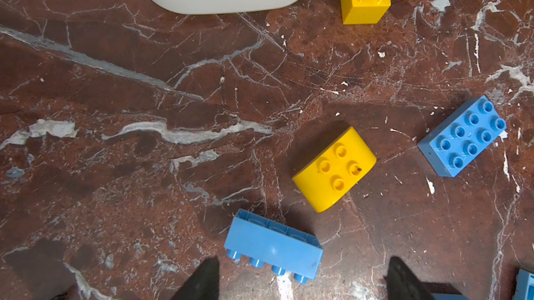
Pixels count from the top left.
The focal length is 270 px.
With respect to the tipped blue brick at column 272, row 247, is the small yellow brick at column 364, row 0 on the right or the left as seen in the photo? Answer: right
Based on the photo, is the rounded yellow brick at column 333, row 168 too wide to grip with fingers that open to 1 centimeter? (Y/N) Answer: Y
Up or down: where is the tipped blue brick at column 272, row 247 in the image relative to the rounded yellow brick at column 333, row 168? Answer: down
